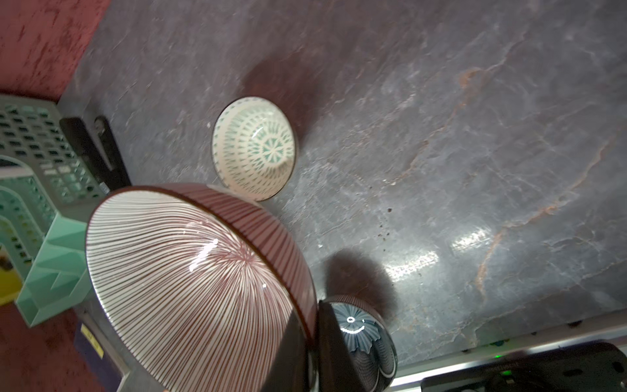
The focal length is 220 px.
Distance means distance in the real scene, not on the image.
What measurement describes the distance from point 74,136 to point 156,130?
5.50 inches

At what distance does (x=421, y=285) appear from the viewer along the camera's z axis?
0.276 metres

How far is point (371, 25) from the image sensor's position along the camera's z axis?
0.828 feet

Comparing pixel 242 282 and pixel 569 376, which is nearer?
pixel 242 282

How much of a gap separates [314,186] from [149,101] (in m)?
0.332

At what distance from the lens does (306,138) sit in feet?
0.985

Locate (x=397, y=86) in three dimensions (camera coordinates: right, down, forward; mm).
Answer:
(102, -112, 253)

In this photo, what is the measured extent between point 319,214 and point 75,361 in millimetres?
811

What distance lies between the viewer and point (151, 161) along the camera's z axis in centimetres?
40.8

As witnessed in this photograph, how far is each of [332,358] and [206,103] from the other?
37.4cm

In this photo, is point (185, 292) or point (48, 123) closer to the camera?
point (185, 292)

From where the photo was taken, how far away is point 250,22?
30.2 centimetres

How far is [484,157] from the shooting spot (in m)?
0.235

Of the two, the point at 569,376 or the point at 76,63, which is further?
the point at 76,63

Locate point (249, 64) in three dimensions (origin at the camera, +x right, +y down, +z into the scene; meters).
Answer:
(-0.085, -0.169, 0.313)

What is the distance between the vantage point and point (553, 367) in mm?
248

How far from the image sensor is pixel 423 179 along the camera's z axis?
25.8 cm
